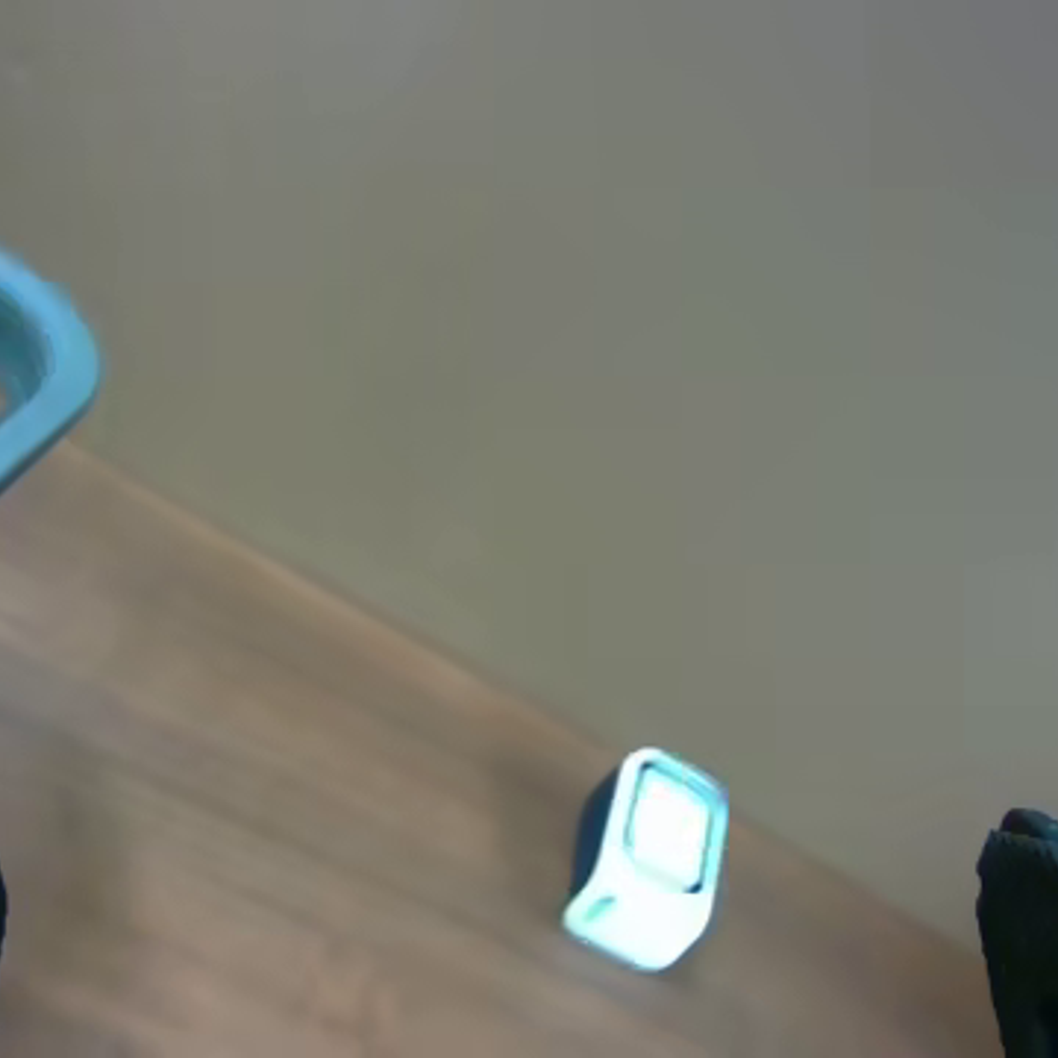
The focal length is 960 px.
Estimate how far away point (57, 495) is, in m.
0.708
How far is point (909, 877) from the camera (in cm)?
86.0
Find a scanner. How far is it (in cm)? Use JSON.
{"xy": [648, 862], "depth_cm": 65.3}
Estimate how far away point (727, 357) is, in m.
0.637
